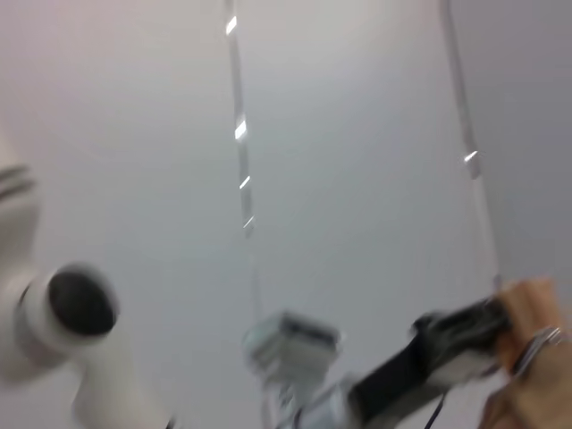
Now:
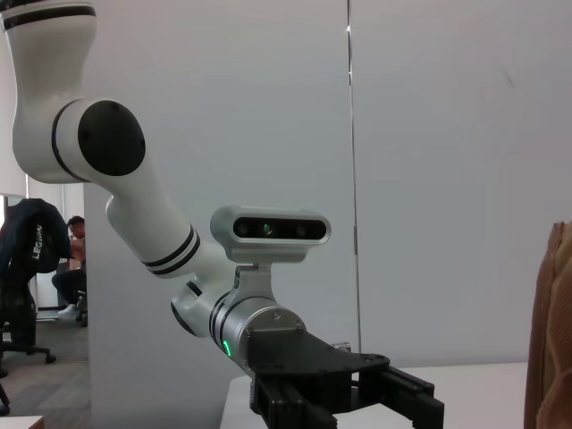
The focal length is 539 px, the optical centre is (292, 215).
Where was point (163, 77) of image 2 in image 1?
[65, 254]
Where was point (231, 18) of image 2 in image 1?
[136, 195]
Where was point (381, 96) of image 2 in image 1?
[284, 259]
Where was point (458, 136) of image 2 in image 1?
[359, 292]
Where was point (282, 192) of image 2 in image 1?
[192, 362]
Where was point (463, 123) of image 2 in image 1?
[361, 280]
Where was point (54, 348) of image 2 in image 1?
out of view
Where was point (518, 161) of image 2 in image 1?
[415, 312]
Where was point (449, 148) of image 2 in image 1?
[351, 304]
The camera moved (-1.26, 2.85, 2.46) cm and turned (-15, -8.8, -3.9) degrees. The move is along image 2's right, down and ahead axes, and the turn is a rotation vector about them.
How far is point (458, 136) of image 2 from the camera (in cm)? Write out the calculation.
Match in image 1: (359, 292)
Lens distortion: small
With the camera's turn undone = (359, 292) rotated by (15, 8.8, 3.9) degrees = (445, 157)
Disparity in y = 157 − 136 = 21 px
Pixels from centre = 157 − 215 = -58 px
Depth = (focal length × move down − pixels from centre × move ahead) ÷ disparity = (539 × 2.85 − (-58) × 2.46) ÷ 21 = (1536.15 − (-142.68)) ÷ 21 = 1678.83 ÷ 21 = 79.9 cm
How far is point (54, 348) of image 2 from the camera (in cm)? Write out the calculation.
Match in image 1: out of view, so can't triangulate
Depth by eye ≈ 342.8 cm
